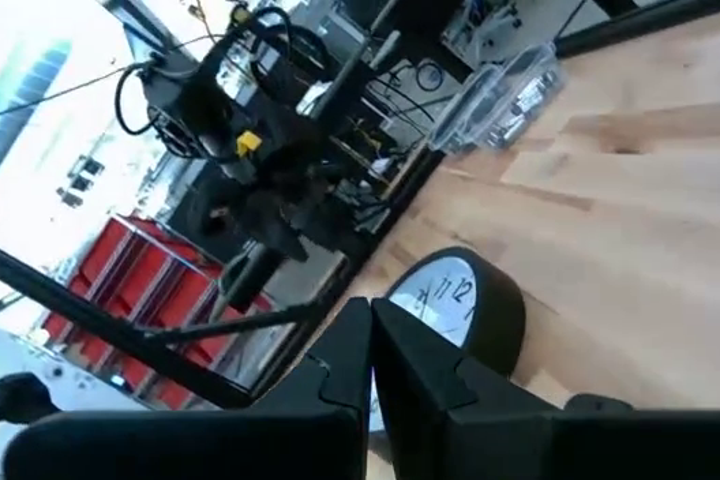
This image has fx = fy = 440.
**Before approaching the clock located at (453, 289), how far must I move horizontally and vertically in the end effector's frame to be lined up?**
right: 9.4 centimeters; down: 11.6 centimeters

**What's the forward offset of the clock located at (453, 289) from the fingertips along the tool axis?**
roughly 24.2 centimeters

